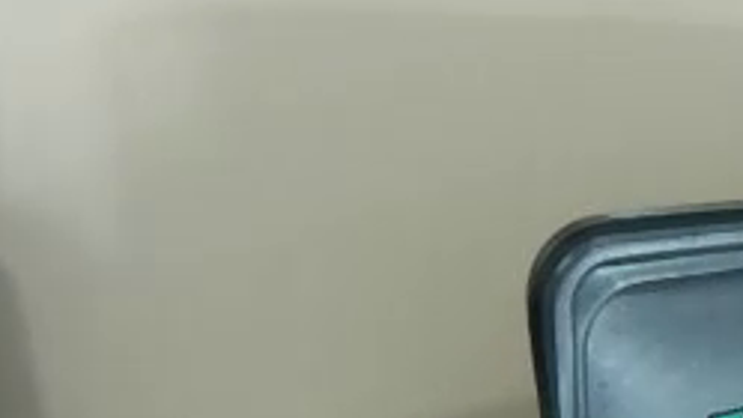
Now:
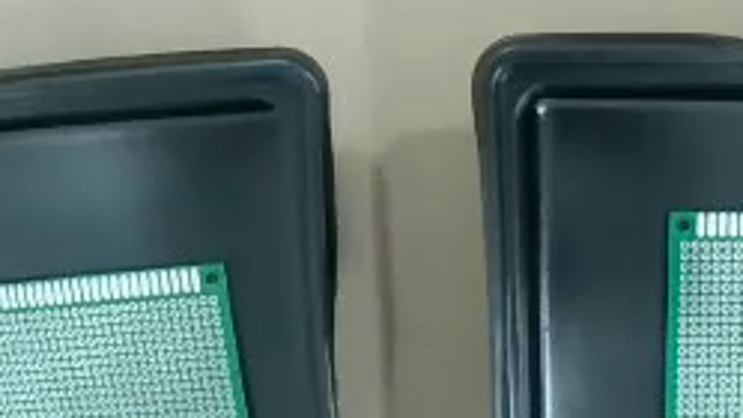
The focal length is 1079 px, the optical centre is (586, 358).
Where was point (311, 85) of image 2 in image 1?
out of view
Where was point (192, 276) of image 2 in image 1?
out of view
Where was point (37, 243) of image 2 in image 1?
out of view
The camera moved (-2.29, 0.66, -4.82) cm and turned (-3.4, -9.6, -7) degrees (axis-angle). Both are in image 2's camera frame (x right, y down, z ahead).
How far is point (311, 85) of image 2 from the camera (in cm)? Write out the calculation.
In image 1: out of view, so can't triangulate
Depth by eye: about 19.7 cm
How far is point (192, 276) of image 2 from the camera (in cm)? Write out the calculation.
In image 1: out of view, so can't triangulate
Depth by eye: about 23.8 cm
